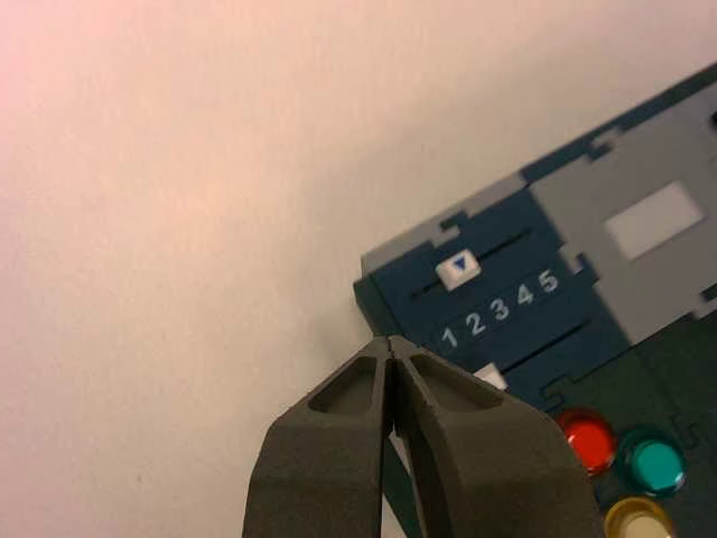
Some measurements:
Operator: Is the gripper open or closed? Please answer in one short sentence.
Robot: The gripper is closed.
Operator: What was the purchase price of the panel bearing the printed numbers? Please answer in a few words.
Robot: Cannot be determined from the photo.
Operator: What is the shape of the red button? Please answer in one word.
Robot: Round
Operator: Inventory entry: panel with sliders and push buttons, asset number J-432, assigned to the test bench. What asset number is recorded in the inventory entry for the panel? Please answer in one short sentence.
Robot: The recorded asset number is J-432.
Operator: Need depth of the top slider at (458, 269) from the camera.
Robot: 239 mm.
